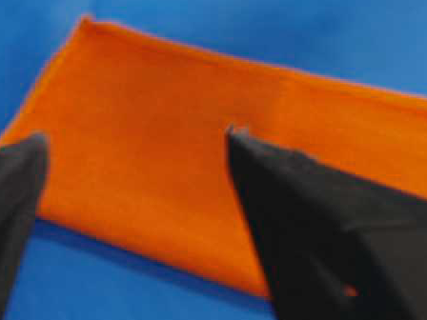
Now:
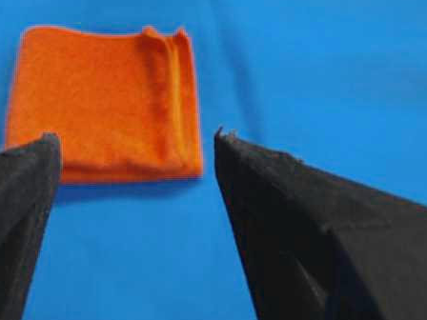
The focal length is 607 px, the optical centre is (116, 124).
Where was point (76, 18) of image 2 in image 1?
[304, 39]
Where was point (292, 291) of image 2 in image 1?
on the gripper
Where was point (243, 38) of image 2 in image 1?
out of view
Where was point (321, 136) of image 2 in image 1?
out of view
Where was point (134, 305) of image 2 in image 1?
out of view
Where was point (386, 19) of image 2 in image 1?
out of view
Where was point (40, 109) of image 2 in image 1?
hidden
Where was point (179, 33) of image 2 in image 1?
out of view
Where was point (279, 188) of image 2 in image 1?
on the gripper
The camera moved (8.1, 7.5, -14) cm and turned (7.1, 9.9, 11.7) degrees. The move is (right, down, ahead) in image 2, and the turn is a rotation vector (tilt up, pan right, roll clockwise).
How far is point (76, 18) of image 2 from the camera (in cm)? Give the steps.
Match in image 1: (304, 39)
Lens distortion: small
Corrected for the turn = (304, 39) rotated by (-7.1, -9.9, -11.7) degrees = (180, 92)
Shift in x = 180 - 76 = 104 px
Pixels from centre = 180 - 116 = 64 px
Depth = (focal length * move right - pixels from centre * move ahead) / shift = (607 * 8.1 - 64 * (-14)) / 104 = (4916.7 - (-896)) / 104 = 5812.7 / 104 = 55.9 cm
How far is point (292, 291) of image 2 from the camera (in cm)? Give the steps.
Match in image 1: it moves with the camera, so can't triangulate
Estimated depth ~ 12.6 cm
